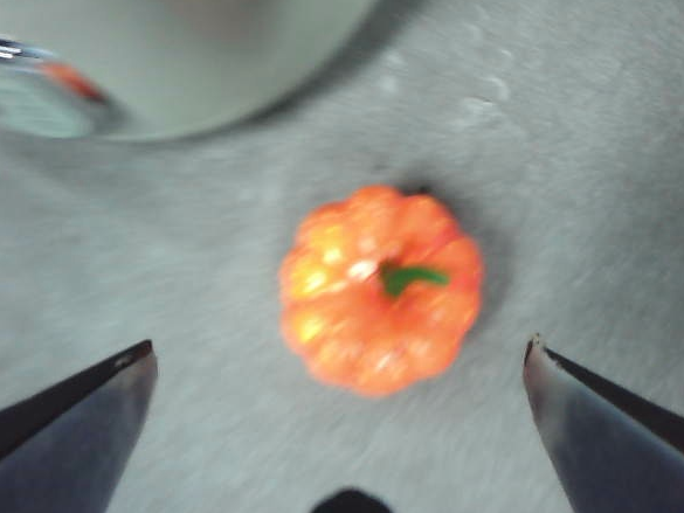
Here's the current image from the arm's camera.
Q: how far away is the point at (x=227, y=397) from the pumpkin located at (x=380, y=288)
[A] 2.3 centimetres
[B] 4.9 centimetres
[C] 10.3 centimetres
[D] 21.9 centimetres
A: C
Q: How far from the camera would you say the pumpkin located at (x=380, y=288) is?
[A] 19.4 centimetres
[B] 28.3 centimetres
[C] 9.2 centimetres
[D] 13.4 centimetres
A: A
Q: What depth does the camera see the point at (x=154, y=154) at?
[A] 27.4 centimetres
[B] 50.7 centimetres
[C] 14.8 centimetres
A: A
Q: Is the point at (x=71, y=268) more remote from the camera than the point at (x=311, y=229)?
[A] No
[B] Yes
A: B
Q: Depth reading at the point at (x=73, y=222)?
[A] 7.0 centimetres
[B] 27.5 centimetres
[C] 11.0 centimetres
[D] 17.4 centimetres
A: B
